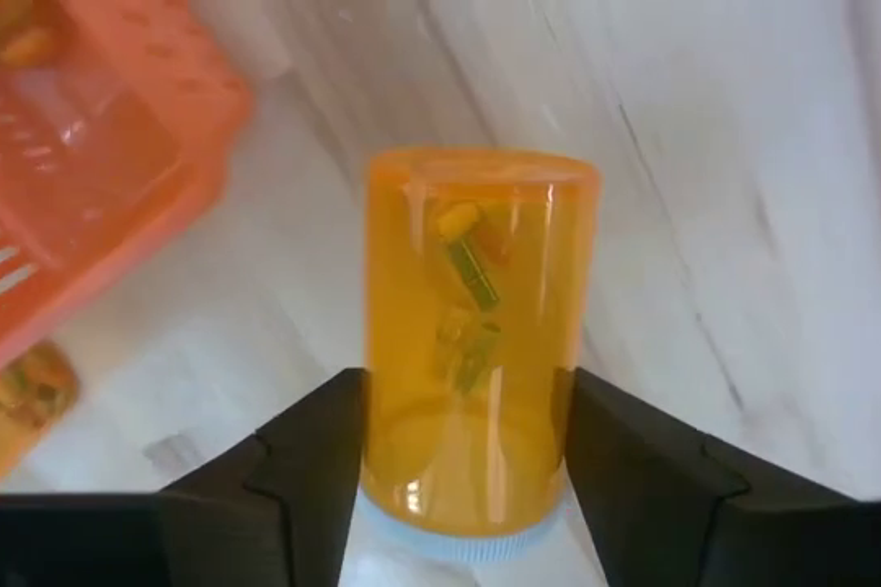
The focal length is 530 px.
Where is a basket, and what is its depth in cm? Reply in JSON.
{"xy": [56, 160], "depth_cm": 15.1}
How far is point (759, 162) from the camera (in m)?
0.13
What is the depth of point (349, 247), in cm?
15.1
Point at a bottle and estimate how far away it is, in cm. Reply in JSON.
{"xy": [480, 214], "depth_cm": 8.3}
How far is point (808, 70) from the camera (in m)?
0.12
